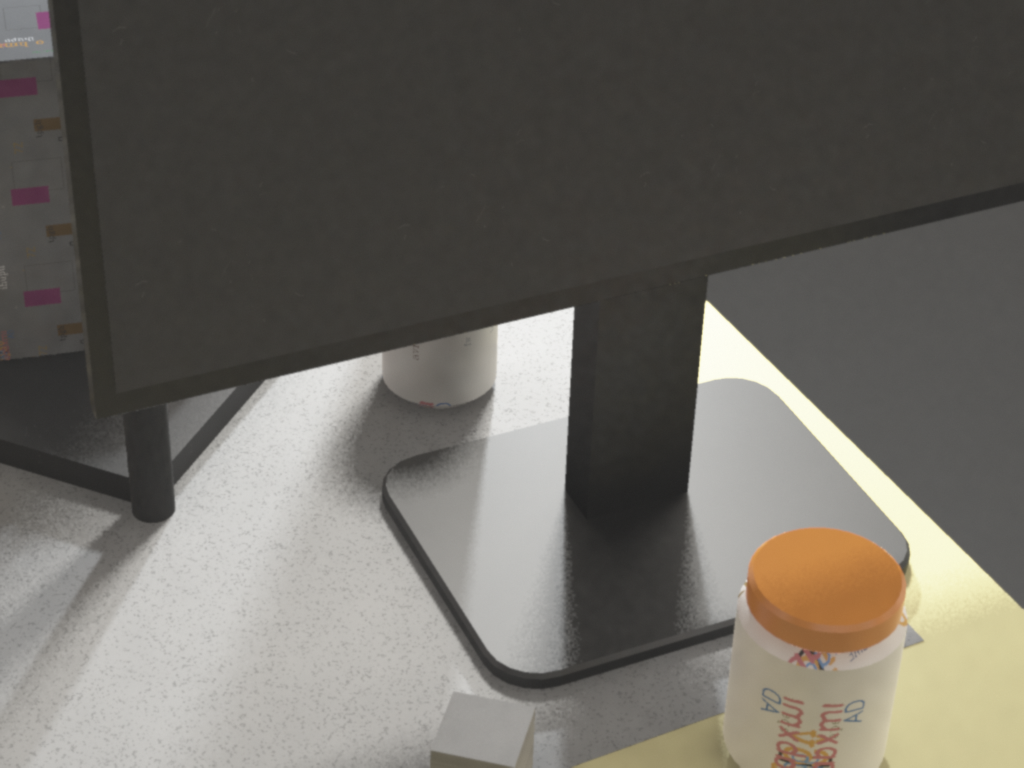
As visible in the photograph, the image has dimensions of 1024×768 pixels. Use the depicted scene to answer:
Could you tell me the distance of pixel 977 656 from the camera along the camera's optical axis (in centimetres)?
101.6

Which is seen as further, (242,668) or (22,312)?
(22,312)

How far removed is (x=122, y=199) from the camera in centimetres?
85.0

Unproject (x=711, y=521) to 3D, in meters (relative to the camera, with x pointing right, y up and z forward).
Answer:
(0.096, -0.066, 1.072)

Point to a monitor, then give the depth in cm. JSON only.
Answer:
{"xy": [512, 206], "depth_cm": 93.1}

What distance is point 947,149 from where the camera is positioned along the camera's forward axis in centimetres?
101.9

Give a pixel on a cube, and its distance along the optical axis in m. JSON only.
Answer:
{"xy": [484, 734], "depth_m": 0.918}

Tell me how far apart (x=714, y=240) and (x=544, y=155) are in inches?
4.18

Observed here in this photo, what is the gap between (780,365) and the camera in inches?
95.85

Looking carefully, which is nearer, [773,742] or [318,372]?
[773,742]

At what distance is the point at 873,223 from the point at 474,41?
9.55 inches

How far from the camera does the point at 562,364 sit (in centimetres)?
119.0

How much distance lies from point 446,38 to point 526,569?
0.281 metres

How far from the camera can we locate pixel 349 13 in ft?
2.776

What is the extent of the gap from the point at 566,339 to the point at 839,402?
1218 mm

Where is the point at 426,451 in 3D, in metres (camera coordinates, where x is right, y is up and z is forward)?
(-0.043, -0.034, 1.126)

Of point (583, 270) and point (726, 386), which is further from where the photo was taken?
point (726, 386)

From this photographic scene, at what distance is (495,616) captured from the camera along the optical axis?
3.326ft

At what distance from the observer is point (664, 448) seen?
3.496ft
